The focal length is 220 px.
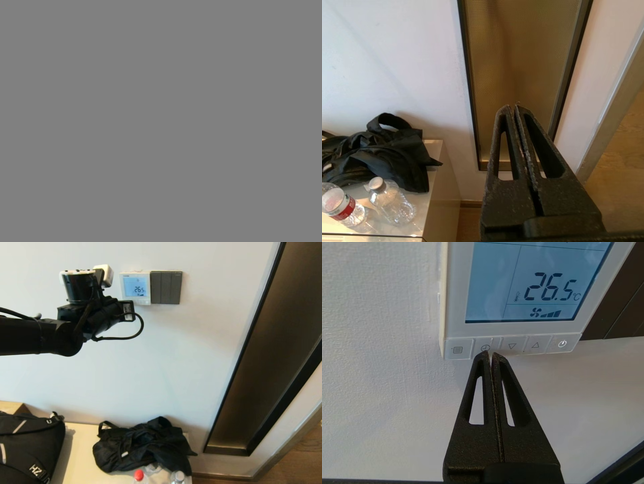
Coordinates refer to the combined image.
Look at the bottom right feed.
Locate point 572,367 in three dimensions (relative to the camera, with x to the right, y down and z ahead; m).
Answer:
(0.077, 0.004, 0.191)

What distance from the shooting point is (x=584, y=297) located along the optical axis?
0.118m

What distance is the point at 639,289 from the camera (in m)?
0.134

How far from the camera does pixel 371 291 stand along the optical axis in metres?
0.101

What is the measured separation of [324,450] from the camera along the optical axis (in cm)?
16.8

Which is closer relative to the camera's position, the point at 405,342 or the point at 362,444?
the point at 405,342

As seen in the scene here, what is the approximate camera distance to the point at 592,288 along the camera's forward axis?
0.381 ft

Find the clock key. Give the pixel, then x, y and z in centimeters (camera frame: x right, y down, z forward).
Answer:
(485, 347), at (0.1, -0.9, 12.0)

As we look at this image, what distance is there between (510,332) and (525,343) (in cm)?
1.2

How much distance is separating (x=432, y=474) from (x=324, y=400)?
6.73 inches

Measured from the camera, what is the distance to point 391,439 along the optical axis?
0.614 feet

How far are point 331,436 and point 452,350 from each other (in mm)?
127

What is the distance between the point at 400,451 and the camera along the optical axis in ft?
0.671

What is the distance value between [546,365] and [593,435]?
213 mm

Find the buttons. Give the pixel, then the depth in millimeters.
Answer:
(512, 345), 125 millimeters

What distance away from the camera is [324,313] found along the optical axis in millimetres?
101

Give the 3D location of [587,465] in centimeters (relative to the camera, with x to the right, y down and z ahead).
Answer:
(20.6, 20.4, 43.7)

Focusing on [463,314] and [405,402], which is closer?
[463,314]

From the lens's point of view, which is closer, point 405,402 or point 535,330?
point 535,330
